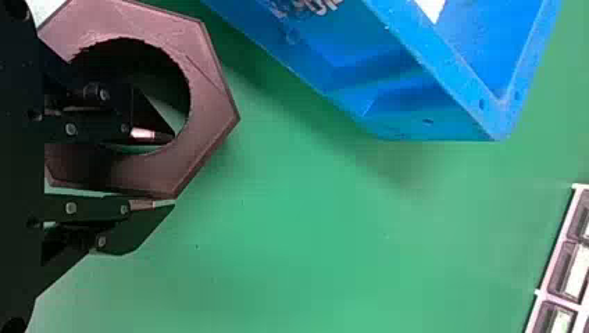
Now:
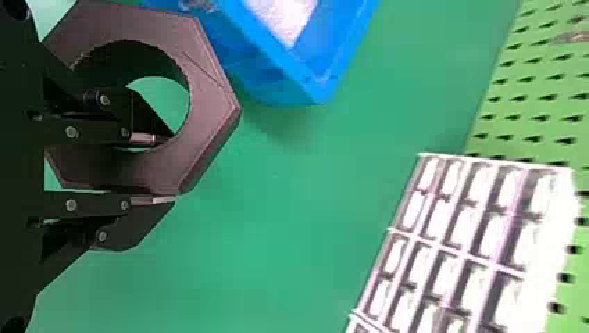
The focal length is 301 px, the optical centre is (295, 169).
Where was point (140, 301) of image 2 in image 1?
out of view
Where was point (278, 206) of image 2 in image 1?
[399, 274]
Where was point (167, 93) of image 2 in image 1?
[258, 134]
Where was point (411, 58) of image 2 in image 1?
[564, 58]
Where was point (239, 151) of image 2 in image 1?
[350, 205]
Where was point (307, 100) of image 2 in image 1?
[476, 135]
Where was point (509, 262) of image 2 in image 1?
out of view
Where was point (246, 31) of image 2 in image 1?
[400, 29]
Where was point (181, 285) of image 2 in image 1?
out of view
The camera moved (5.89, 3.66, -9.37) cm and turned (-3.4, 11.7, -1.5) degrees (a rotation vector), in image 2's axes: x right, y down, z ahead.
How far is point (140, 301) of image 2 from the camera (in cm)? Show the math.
Match in image 1: out of view, so can't triangulate
Depth ≈ 31.2 cm
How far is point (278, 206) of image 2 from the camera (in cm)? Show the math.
Match in image 1: (399, 274)
Lens distortion: small
Corrected for the turn = (399, 274) rotated by (3.4, -11.7, 1.5) degrees = (330, 252)
Disparity in x = 330 − 278 = 52 px
Pixels from centre = 330 − 295 = 35 px
Depth = (focal length × move right − pixels from centre × move ahead) ÷ disparity = (301 × 5.89 − 35 × (-9.37)) ÷ 52 = (1772.89 − (-327.95)) ÷ 52 = 2100.84 ÷ 52 = 40.4 cm
